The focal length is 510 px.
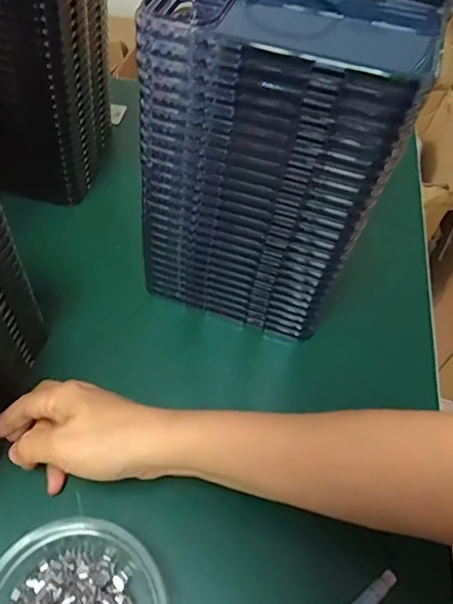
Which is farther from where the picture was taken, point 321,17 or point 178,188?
point 178,188

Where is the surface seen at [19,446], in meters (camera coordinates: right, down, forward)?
(-0.141, 0.097, 0.355)

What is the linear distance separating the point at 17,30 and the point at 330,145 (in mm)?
274

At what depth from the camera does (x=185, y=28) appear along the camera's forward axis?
266 mm

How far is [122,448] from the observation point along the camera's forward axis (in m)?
0.337

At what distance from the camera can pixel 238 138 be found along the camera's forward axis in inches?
12.29

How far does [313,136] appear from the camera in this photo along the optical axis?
0.966 feet

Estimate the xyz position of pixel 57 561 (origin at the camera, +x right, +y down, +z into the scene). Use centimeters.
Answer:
(-11.1, 16.8, 35.3)

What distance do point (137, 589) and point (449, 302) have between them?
48.58 inches

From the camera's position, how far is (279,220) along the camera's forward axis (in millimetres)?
364

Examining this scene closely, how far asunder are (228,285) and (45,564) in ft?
0.787

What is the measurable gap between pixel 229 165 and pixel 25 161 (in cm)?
29.0

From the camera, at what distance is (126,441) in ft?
1.108

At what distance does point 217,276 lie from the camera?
442 mm

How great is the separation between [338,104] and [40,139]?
32.8 cm

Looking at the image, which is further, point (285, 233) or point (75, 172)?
point (75, 172)

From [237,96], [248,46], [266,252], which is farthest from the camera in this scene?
[266,252]

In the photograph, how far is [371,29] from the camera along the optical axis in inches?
12.48

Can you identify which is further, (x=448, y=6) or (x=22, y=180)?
(x=22, y=180)

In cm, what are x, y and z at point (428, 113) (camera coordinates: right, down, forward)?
(52.8, -49.6, 133.7)

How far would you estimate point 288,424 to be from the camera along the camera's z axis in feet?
1.143

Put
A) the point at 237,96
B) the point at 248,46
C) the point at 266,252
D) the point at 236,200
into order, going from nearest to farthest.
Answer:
the point at 248,46
the point at 237,96
the point at 236,200
the point at 266,252

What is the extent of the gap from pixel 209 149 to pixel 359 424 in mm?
201
